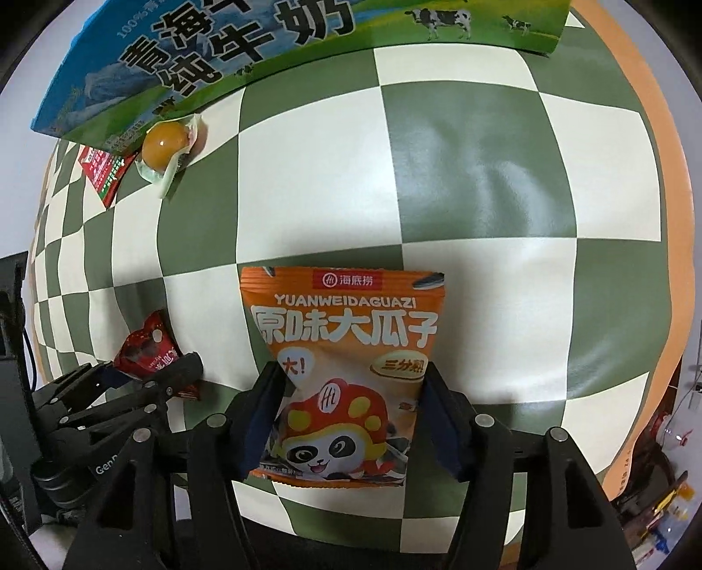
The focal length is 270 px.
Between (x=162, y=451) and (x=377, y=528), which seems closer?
(x=162, y=451)

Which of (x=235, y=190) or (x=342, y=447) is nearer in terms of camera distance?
(x=342, y=447)

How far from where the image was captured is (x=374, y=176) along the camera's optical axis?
0.118m

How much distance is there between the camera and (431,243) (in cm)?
11.5

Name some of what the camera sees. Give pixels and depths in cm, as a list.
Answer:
- orange sunflower-seed bag (342, 351): 9.9 cm
- egg (165, 140): 13.1 cm

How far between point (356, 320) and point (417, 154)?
0.270 ft

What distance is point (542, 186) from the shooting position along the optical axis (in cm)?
9.5

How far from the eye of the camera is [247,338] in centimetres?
15.0

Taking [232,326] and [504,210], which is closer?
[504,210]

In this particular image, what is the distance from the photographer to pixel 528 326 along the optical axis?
0.346ft

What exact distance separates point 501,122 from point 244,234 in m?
0.146

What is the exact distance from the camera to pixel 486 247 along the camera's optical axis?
10.8cm

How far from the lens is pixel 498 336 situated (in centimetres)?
11.1

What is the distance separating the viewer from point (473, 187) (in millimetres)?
106

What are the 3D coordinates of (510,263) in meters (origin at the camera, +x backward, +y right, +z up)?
(-0.106, 0.073, 0.016)

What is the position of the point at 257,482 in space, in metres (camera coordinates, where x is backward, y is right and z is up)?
(-0.159, -0.067, -0.136)

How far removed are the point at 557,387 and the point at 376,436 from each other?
0.314 feet

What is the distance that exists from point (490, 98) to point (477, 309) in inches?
4.28
